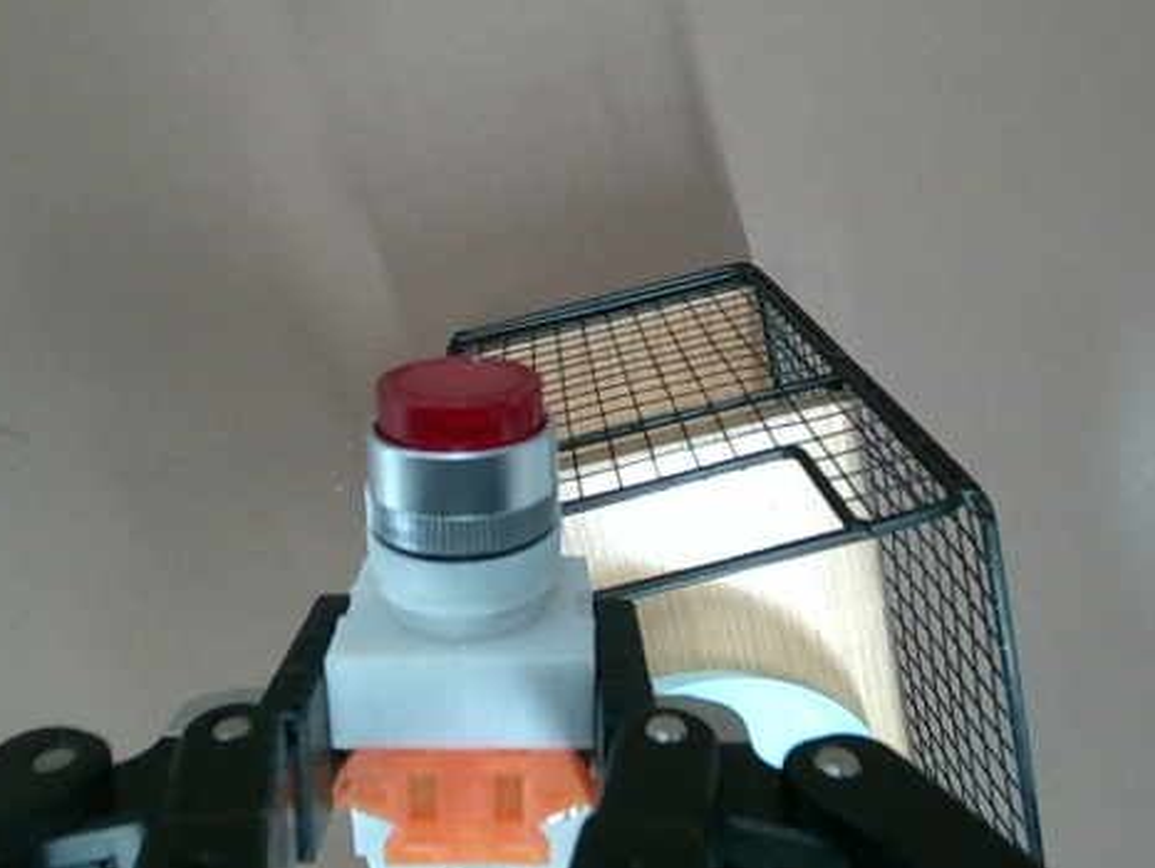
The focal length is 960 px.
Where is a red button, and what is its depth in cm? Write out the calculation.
Position in the image: (462, 400)
Opposite edges: (377, 403), (541, 403)
Span in the image = 541 - 377 = 164 px
Physical span ≈ 2.3 cm
Depth = focal length × physical span / span in the image = 960 × 2.3 / 164 = 13.5 cm
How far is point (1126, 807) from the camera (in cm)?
58.5
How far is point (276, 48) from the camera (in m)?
0.447
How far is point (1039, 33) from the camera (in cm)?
45.1
